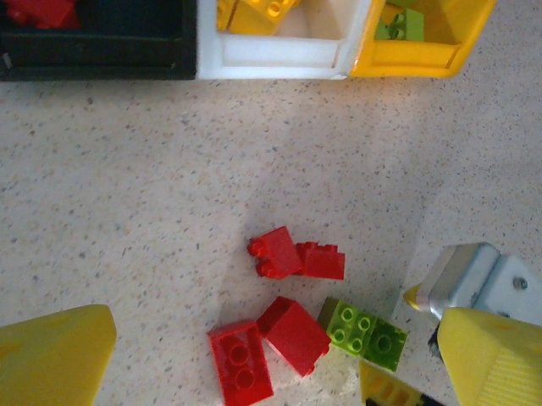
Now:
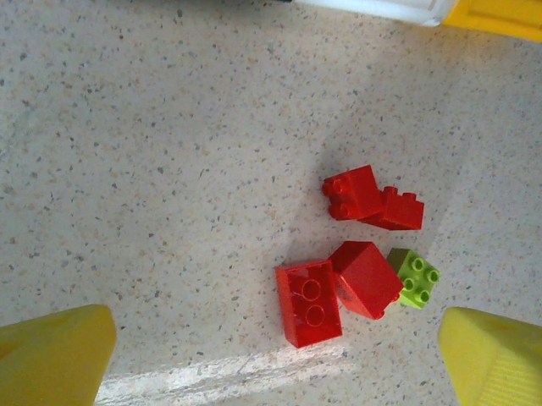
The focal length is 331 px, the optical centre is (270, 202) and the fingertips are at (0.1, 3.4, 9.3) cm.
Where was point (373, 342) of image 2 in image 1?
[314, 390]
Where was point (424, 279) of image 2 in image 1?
[356, 327]
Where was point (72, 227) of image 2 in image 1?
out of view
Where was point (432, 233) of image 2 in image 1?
[366, 273]
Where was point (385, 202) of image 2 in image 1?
[304, 259]
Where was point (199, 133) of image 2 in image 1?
[118, 213]
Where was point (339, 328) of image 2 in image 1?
[270, 389]
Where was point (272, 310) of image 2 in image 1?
[207, 375]
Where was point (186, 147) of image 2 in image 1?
[107, 229]
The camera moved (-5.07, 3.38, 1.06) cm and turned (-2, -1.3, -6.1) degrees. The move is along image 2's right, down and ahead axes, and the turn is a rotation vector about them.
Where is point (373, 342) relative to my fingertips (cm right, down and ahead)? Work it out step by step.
Same point in image 1: (314, 390)
Lens distortion: small
With the camera's turn undone = (314, 390) rotated by (2, 1.3, 6.1) degrees = (301, 379)
Shift in x = 301 − 373 = -72 px
Pixels from centre = 301 − 270 = 31 px
Depth = (focal length × move right − pixels from centre × move ahead) ÷ shift = (331 × (-5.07) − 31 × 1.06) ÷ (-72) = (-1678.17 − 32.86) ÷ (-72) = -1711.03 ÷ (-72) = 23.8 cm
Right of the camera = (x − centre x) × depth ÷ focal length = (373 − 270) × 23.8 ÷ 331 = 7.4 cm
Down from the camera = (y − centre y) × depth ÷ focal length = (342 − 202) × 23.8 ÷ 331 = 10.1 cm
Offset = (right, down, depth) − fingertips = (7.4, 10.1, 23.8) − (0.1, 3.4, 9.3) = (7.3, 6.7, 14.5) cm
Would closing now pinch that exact spot? no
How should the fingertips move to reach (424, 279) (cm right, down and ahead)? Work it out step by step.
Same point in image 1: (356, 327)
Lens distortion: small
With the camera's turn undone = (356, 327) rotated by (2, 1.3, 6.1) degrees = (350, 323)
Shift in x = 350 − 424 = -74 px
Pixels from centre = 350 − 270 = 80 px
Depth = (focal length × move right − pixels from centre × move ahead) ÷ shift = (331 × (-5.07) − 80 × 1.06) ÷ (-74) = (-1678.17 − 84.8) ÷ (-74) = -1762.97 ÷ (-74) = 23.8 cm
Right of the camera = (x − centre x) × depth ÷ focal length = (424 − 270) × 23.8 ÷ 331 = 11.1 cm
Down from the camera = (y − centre y) × depth ÷ focal length = (279 − 202) × 23.8 ÷ 331 = 5.5 cm
Offset = (right, down, depth) − fingertips = (11.1, 5.5, 23.8) − (0.1, 3.4, 9.3) = (11.0, 2.1, 14.5) cm
Would closing now pinch that exact spot? no
